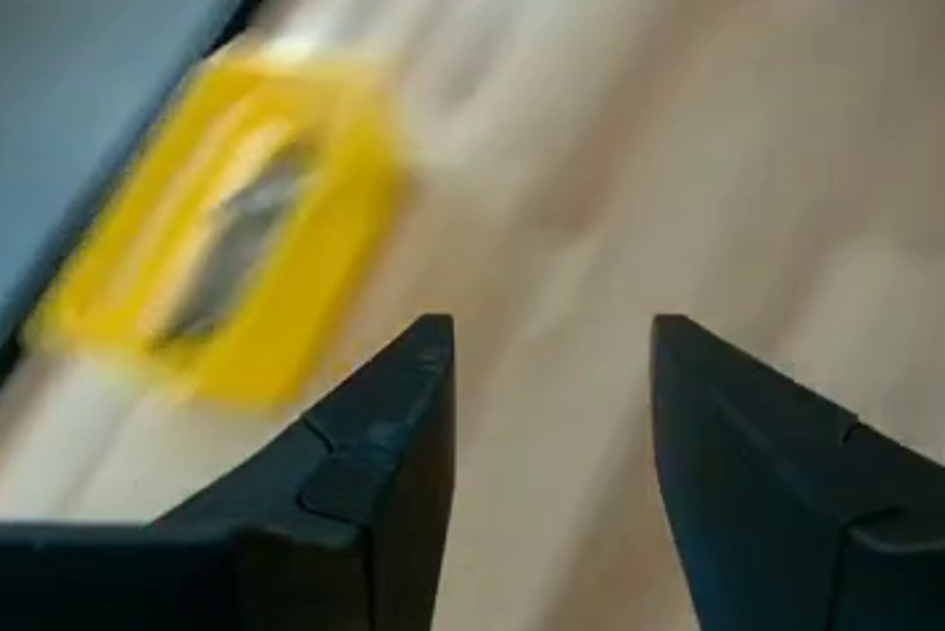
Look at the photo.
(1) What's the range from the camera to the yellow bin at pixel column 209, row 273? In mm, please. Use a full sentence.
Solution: Along the camera's viewing axis, the yellow bin is 402 mm out.
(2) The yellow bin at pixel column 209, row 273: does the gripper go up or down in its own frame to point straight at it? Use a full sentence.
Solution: In the end effector's frame, pointing straight at the yellow bin at pixel column 209, row 273 requires the gripper to move down.
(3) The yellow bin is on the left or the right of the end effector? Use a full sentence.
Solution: For alignment with the yellow bin, the direction of travel is left.
